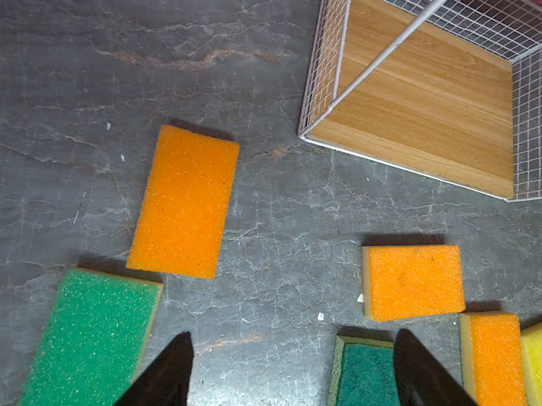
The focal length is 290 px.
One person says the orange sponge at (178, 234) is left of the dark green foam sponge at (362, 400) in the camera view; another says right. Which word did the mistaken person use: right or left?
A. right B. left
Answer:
A
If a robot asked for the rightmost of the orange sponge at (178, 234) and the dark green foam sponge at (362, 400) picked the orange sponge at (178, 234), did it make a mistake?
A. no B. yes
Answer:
B
